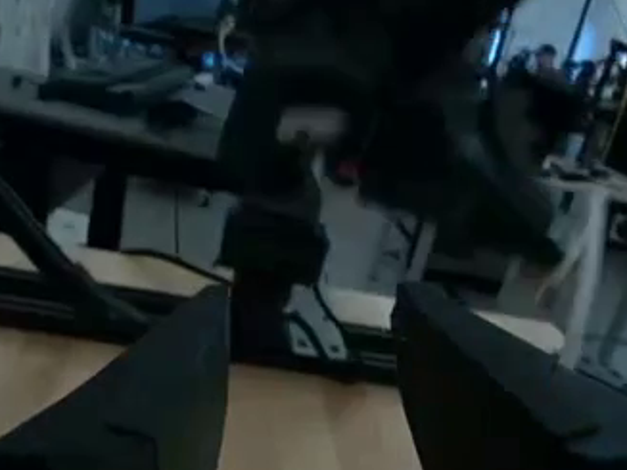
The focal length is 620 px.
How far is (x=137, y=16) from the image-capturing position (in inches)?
31.87

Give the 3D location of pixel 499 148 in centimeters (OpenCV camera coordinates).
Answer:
(7.4, -3.5, 25.7)

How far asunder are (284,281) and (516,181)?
0.327 metres

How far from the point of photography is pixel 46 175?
88.4 cm

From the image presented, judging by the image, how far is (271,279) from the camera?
55.0 cm

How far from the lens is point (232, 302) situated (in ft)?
1.868

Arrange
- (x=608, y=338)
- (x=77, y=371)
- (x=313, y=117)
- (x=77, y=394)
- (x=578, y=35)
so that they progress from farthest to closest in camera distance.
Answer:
1. (x=578, y=35)
2. (x=608, y=338)
3. (x=77, y=371)
4. (x=313, y=117)
5. (x=77, y=394)

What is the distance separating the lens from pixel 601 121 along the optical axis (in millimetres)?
3507

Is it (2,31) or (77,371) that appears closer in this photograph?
(77,371)

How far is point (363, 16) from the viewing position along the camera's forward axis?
11.26 inches

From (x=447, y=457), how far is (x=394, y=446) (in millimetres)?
445

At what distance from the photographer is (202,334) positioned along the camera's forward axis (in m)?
0.079

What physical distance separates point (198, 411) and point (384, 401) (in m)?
0.507

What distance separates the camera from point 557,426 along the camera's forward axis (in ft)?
0.204

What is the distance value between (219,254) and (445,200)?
1.028ft

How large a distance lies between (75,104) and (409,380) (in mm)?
941

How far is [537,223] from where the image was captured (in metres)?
0.241

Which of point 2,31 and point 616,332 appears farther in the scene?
point 616,332

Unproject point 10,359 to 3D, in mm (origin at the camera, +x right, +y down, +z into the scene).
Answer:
(-243, 100, 477)

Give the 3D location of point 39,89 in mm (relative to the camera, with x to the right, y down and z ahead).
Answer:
(-438, -232, 934)

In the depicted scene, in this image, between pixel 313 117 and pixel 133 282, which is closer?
pixel 313 117

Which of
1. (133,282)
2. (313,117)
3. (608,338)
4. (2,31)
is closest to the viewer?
(313,117)

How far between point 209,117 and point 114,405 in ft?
3.236
